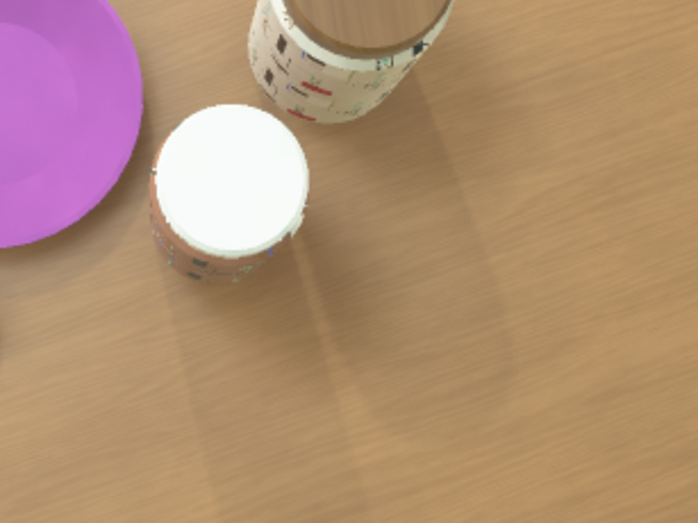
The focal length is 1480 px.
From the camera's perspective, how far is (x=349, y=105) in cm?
65.7

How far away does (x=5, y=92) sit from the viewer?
68.6 cm

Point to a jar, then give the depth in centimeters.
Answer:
[226,194], 54.9 centimeters

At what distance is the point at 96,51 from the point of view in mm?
685

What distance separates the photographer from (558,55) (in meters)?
0.73

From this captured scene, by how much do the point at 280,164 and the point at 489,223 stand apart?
0.620 feet

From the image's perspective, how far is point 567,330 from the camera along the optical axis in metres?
0.72

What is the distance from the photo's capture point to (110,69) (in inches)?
26.88

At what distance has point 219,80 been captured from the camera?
27.72 inches

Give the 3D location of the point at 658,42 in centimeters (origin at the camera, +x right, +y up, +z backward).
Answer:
(15.1, 10.8, -73.4)

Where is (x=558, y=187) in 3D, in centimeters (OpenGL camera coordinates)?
(10.0, 3.6, -72.2)

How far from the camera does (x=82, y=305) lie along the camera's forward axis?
2.257ft

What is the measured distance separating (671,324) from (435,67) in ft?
0.55
